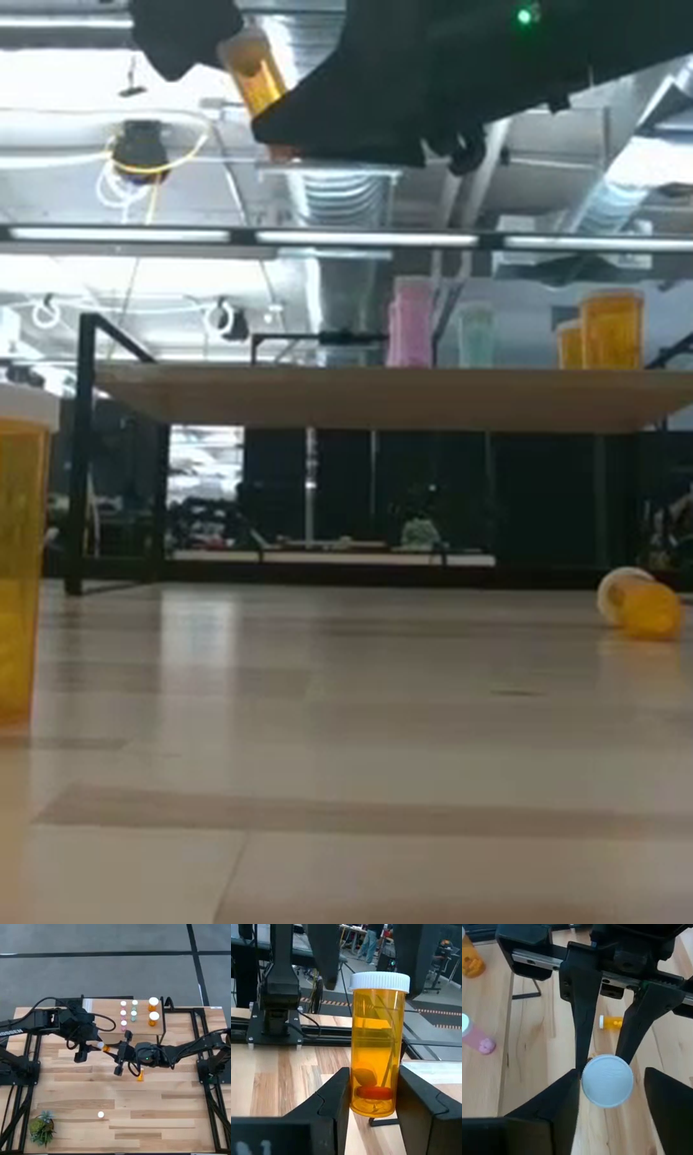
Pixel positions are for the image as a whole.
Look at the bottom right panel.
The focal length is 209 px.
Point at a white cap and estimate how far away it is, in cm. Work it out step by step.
Pixel: (607, 1080)
Opposite edges: (607, 1054), (607, 1107)
Span in pixels = 1107 − 1054 = 53 px
True span ≈ 2.5 cm
Depth = focal length × true span ÷ span in pixels = 209 × 2.5 ÷ 53 = 9.9 cm
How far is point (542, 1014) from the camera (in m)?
0.456
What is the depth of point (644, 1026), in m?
0.150
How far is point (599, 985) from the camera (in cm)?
14.2
